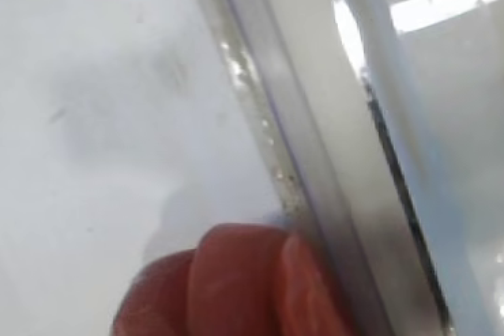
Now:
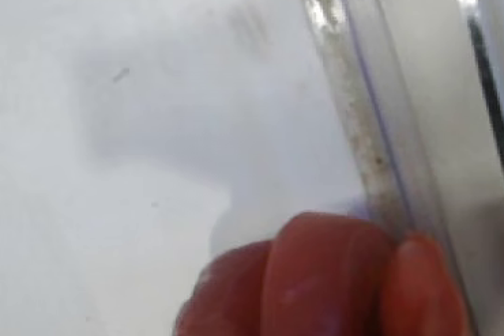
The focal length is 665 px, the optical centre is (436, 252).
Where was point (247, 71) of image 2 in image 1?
[170, 107]
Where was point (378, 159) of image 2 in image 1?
[290, 177]
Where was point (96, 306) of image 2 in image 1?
[38, 326]
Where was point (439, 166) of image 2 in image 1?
[344, 181]
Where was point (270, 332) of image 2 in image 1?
[195, 320]
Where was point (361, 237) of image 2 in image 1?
[275, 240]
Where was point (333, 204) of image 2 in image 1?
[253, 219]
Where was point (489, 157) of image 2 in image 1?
[386, 171]
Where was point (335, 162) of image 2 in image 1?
[253, 182]
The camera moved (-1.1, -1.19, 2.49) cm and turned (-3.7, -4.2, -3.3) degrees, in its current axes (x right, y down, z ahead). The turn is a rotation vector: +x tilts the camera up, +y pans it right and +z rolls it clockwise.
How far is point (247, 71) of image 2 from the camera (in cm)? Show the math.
In image 1: (170, 107)
Lens distortion: small
With the camera's turn undone = (170, 107) rotated by (3.7, 4.2, 3.3) degrees = (231, 52)
Parallax in y = 52 - 71 = -19 px
Pixels from centre = 52 - 252 = -200 px
Depth = (focal length * move down - pixels from centre * move ahead) / parallax = (665 * (-1.19) - (-200) * 2.49) / (-19) = (-791.35 - (-498)) / (-19) = -293.35 / (-19) = 15.4 cm
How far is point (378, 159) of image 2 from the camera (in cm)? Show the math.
In image 1: (290, 177)
Lens distortion: small
With the camera's turn undone = (290, 177) rotated by (3.7, 4.2, 3.3) degrees = (345, 128)
Parallax in x = 345 - 378 = -33 px
Pixels from centre = 345 - 436 = -91 px
Depth = (focal length * move right - pixels from centre * move ahead) / parallax = (665 * (-1.1) - (-91) * 2.49) / (-33) = (-731.5 - (-226.59)) / (-33) = -504.91 / (-33) = 15.3 cm
